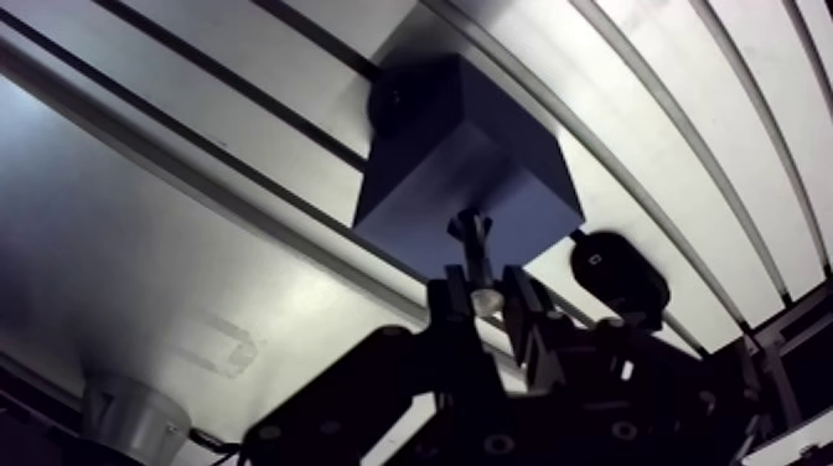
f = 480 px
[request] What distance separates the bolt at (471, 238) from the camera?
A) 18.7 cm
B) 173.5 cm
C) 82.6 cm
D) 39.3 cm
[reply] A
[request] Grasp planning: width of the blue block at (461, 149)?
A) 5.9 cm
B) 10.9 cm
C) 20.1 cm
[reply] B
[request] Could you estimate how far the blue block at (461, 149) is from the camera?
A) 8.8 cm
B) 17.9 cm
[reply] B
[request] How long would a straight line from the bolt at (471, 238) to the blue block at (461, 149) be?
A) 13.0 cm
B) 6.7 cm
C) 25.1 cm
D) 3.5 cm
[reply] D
